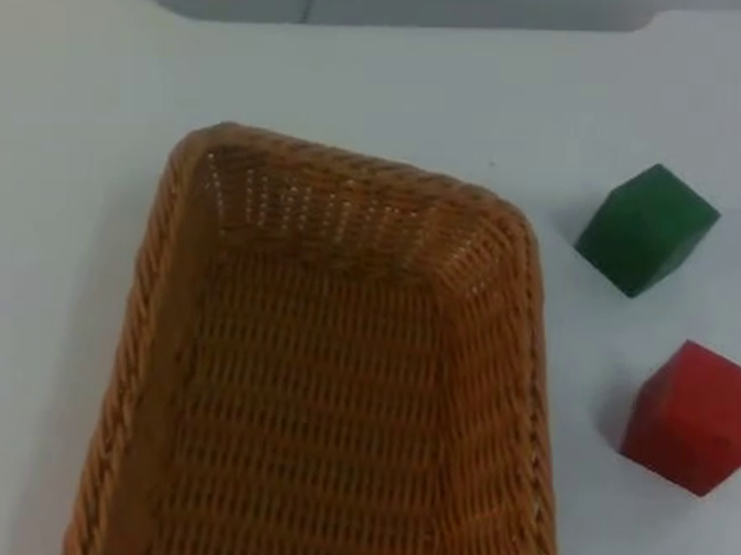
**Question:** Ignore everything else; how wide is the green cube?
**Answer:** roughly 6.9 cm

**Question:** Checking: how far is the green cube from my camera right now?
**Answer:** roughly 59.0 cm

